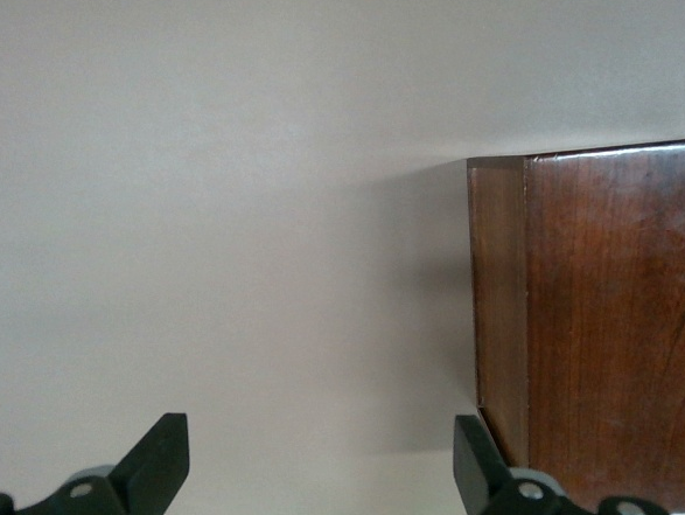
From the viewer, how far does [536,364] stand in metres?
0.389

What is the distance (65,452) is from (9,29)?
585 millimetres

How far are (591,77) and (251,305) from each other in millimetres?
510

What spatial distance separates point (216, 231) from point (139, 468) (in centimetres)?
50.4

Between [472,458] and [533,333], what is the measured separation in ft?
0.948

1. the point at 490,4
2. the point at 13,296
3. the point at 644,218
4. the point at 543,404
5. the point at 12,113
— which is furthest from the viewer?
the point at 13,296

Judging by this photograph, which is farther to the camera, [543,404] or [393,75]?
[393,75]

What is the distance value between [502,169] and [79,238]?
0.540 metres

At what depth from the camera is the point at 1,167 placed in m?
0.597

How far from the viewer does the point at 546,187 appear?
358 millimetres

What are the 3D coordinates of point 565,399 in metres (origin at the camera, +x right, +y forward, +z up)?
(0.198, 0.394, -0.127)

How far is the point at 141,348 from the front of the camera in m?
0.637

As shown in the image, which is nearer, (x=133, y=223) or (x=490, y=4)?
(x=490, y=4)

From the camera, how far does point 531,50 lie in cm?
53.2

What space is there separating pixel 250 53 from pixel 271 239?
0.229 meters

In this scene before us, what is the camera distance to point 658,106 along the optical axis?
0.536m

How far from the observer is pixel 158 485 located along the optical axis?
0.127 meters

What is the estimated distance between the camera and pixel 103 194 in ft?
1.957

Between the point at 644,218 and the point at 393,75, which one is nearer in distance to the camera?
the point at 644,218

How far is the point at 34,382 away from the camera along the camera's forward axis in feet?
2.157

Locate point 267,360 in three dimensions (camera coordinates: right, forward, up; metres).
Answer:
(-0.104, 0.630, -0.144)

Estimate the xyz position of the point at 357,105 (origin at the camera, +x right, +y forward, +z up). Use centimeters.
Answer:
(1.9, 55.7, 18.5)

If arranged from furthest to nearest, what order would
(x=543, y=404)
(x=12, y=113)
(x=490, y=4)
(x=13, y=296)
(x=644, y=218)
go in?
(x=13, y=296), (x=12, y=113), (x=490, y=4), (x=543, y=404), (x=644, y=218)
